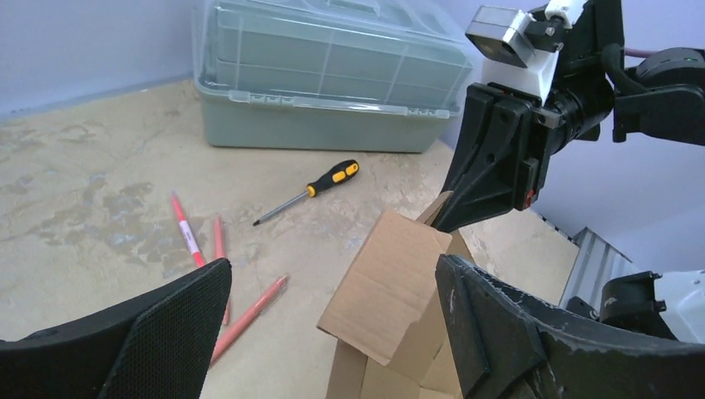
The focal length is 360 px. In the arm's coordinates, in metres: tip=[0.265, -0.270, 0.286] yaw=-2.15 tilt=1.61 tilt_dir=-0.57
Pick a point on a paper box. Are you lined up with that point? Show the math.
Paper box: at (382, 315)
Spot straight below the gripper: below the picture
Offset right in the picture ≈ 0.041 m
Offset up in the picture ≈ 0.012 m
Picture right, in the arm's axes = (cos(yaw), sin(yaw)) = (cos(-2.15), sin(-2.15)) = (-0.547, -0.837)
Picture up, in the arm's axes = (-sin(yaw), cos(yaw)) = (0.837, -0.547)
Move = offset right · picture right + offset up · picture up = 0.041 · (-0.547, -0.837) + 0.012 · (0.837, -0.547) = (-0.012, -0.041) m
Target = tip + move = (0.265, -0.270) + (-0.012, -0.041) = (0.253, -0.311) m
Distance to move = √((-0.012)² + (-0.041)²) = 0.043 m
Lined up (within 0.02 m)? 0.043 ≥ 0.02, so no
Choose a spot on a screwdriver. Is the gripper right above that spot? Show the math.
Screwdriver: at (343, 170)
Spot straight below the gripper: below the picture
Offset right in the picture ≈ 0.057 m
Offset up in the picture ≈ 0.336 m
Picture right, in the arm's axes = (cos(yaw), sin(yaw)) = (cos(-2.15), sin(-2.15)) = (-0.547, -0.837)
Picture up, in the arm's axes = (-sin(yaw), cos(yaw)) = (0.837, -0.547)
Move = offset right · picture right + offset up · picture up = 0.057 · (-0.547, -0.837) + 0.336 · (0.837, -0.547) = (0.250, -0.232) m
Target = tip + move = (0.265, -0.270) + (0.250, -0.232) = (0.515, -0.502) m
Distance to move = √(0.250² + (-0.232)²) = 0.341 m
Lined up (within 0.02 m)? 0.341 ≥ 0.02, so no
